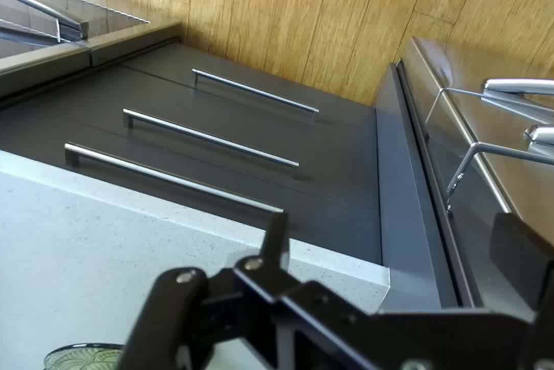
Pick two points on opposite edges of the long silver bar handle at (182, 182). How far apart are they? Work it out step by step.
Real span ≈ 30.3 cm
Edges: (65, 153), (264, 203)
Apparent span = √((264 - 65)² + (203 - 153)²) = 205 px
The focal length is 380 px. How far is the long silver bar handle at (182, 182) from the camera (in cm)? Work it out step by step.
Distance = focal length · real span / apparent span = 380 · 30.3 / 205 = 56.2 cm
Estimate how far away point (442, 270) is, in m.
0.40
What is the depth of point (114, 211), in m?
0.50
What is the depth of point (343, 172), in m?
0.79
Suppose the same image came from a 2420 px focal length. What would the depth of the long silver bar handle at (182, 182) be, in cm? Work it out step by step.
Distance = focal length · real span / apparent span = 2420 · 30.3 / 205 = 357.7 cm
